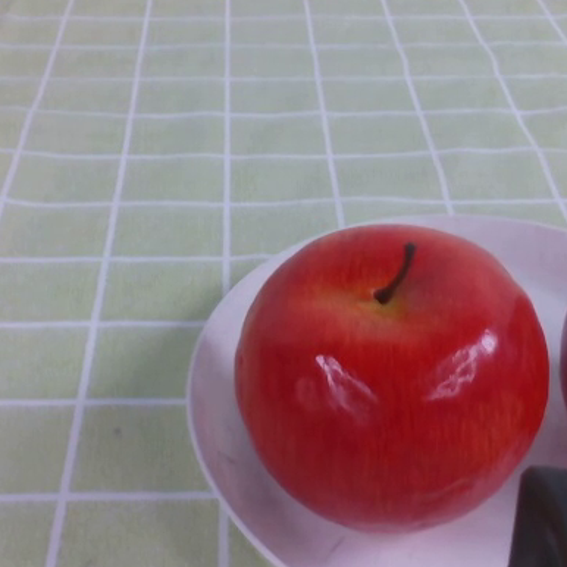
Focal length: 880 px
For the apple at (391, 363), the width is 0.08 meters.
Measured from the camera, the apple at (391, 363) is 0.21 meters away.
